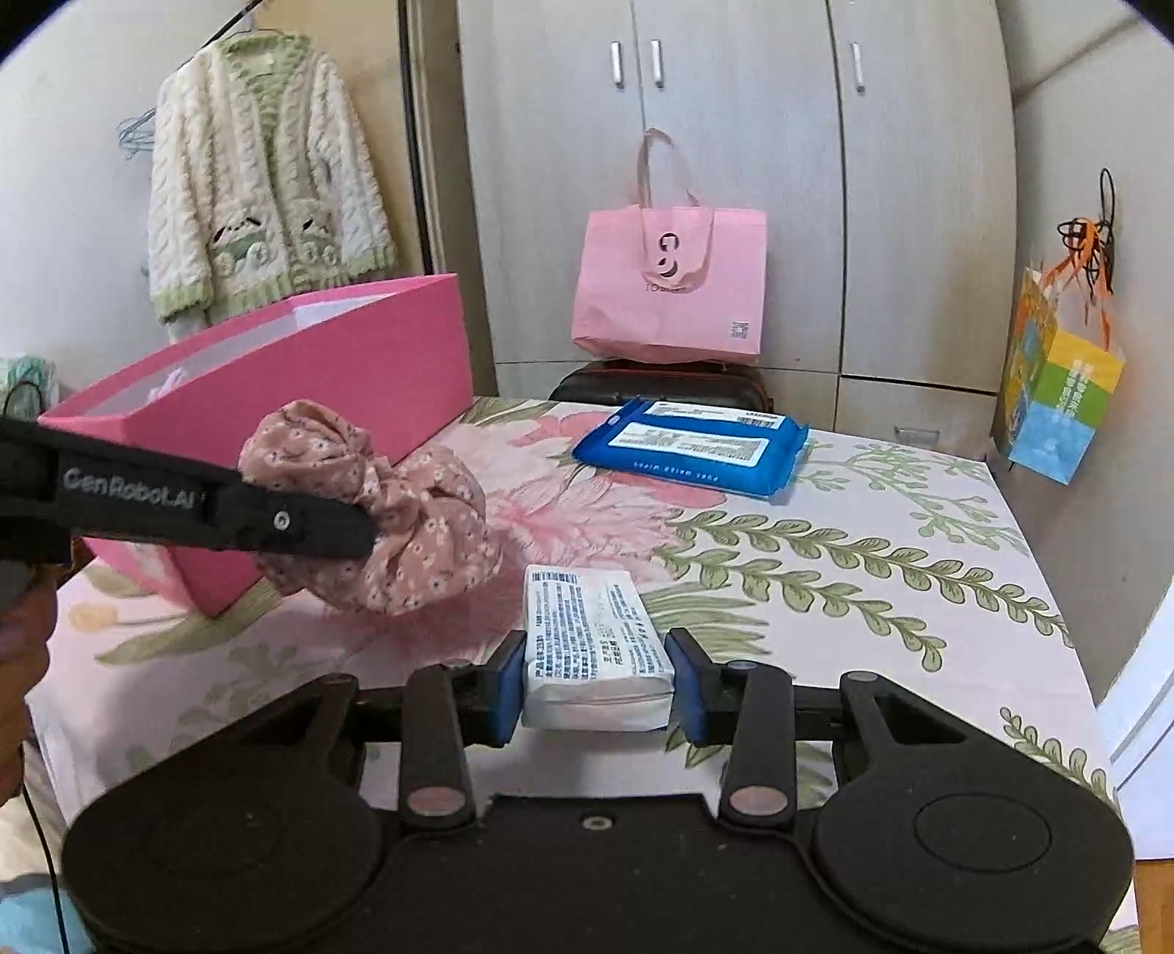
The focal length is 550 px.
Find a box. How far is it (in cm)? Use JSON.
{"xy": [330, 381], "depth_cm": 27.6}
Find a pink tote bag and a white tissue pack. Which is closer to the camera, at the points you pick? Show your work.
Pink tote bag: at (671, 293), depth ≈ 81.5 cm
White tissue pack: at (594, 646), depth ≈ 12.9 cm
Compare the depths: 12.9 < 81.5
Answer: white tissue pack
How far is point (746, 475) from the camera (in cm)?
27.7
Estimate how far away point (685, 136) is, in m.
0.770
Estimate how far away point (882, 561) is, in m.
0.230
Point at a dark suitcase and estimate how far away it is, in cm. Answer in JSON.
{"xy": [660, 385], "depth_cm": 84.6}
